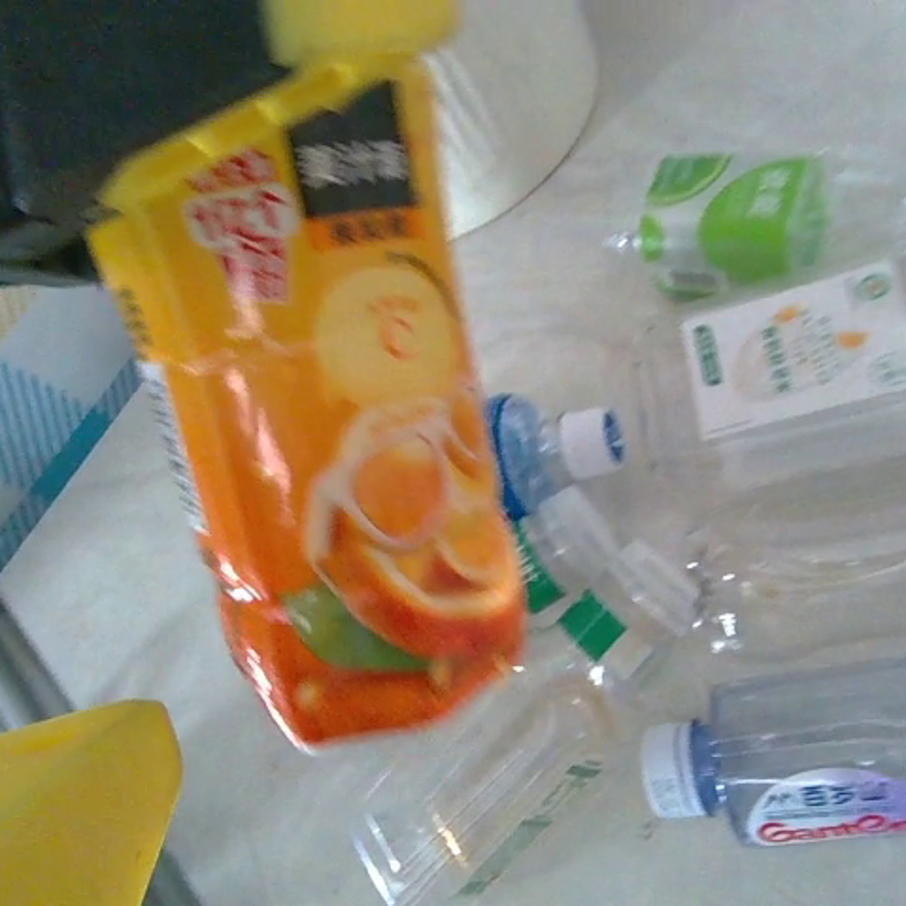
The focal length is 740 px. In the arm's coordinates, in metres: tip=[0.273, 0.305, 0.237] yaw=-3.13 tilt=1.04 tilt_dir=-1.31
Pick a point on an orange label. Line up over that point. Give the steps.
Orange label: pixel (284, 282)
Spot straight below the gripper: (768, 822)
Gap right in the picture ≈ -0.035 m
Gap up in the picture ≈ 0.070 m
Picture right, in the arm's axes = (cos(yaw), sin(yaw)) = (cos(-3.13), sin(-3.13)) = (-1.000, -0.012)
Picture up, in the arm's axes = (-sin(yaw), cos(yaw)) = (0.012, -1.000)
Move = gap right × picture right + gap up × picture up = -0.035 × (-1.000, -0.012) + 0.070 × (0.012, -1.000) = (0.036, -0.070) m
Target = tip + move = (0.273, 0.305) + (0.036, -0.070) = (0.309, 0.235) m
Distance to move = √(0.036² + (-0.070)²) = 0.079 m
Already lined up (within 0.02 m)? 0.079 ≥ 0.02, so no
